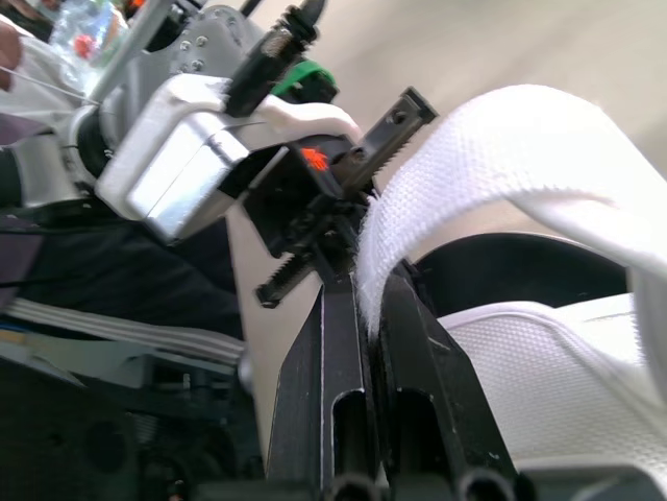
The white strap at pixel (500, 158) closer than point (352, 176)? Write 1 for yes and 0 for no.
1
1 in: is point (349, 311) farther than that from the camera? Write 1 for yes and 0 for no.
1
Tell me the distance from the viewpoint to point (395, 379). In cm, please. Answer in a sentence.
From where the picture was taken, point (395, 379) is about 6.3 cm away.
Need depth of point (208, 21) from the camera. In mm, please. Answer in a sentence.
The z-distance from the camera to point (208, 21) is 176 mm.
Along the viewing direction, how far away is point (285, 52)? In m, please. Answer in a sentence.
Along the camera's viewing axis, point (285, 52) is 0.109 m out.
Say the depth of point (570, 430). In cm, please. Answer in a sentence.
The estimated depth of point (570, 430) from the camera is 10.0 cm.
